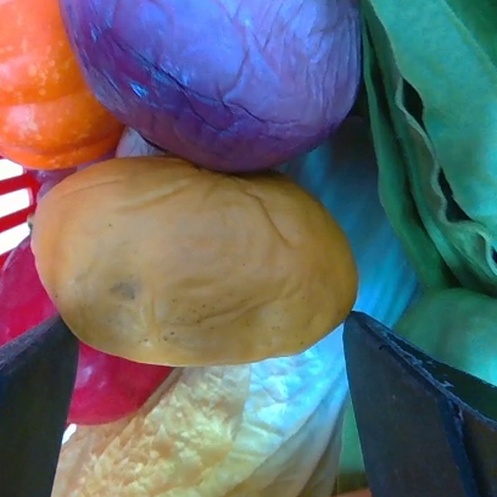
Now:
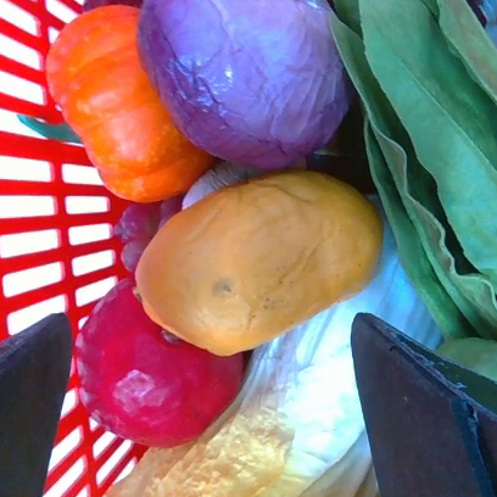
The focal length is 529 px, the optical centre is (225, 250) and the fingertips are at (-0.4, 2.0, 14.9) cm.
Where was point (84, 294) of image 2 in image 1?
out of view
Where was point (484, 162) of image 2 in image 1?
[488, 70]
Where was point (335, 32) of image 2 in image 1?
out of view
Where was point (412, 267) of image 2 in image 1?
[393, 201]
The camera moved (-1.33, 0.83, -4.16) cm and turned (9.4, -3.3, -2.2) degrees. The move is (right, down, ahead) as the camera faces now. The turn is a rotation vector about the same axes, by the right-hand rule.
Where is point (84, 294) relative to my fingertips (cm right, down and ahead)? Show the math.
Match in image 1: out of view, so can't triangulate
Depth by eye ≈ 25.0 cm
Right of the camera = (x − centre x) × depth / focal length = (84 − 225) × 25.0 / 529 = -6.7 cm
Down from the camera = (y − centre y) × depth / focal length = (294 − 250) × 25.0 / 529 = 2.1 cm
From the fingertips = (right, down, depth) − fingertips = (-6.7, 2.1, 25.0) − (-0.4, 2.0, 14.9) = (-6.3, 0.1, 10.1) cm
Between the fingers? no
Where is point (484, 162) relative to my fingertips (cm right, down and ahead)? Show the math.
Match in image 1: (488, 70)
Lens distortion: small
Without the rotation = (488, 70) rotated by (-9.4, 3.3, 2.2) degrees = (521, 169)
Parallax in x = 521 − 484 = 37 px
Pixels from centre = 521 − 225 = 296 px
Depth = (focal length × move right − pixels from centre × move ahead) / parallax = (529 × (-1.33) − 296 × (-4.16)) / 37 = (-703.57 − (-1231.36)) / 37 = 527.79 / 37 = 14.3 cm
Right of the camera = (x − centre x) × depth / focal length = (484 − 225) × 14.3 / 529 = 7.0 cm
Down from the camera = (y − centre y) × depth / focal length = (162 − 250) × 14.3 / 529 = -2.4 cm
From the fingertips = (right, down, depth) − fingertips = (7.0, -2.4, 14.3) − (-0.4, 2.0, 14.9) = (7.4, -4.4, -0.6) cm
Between the fingers? no
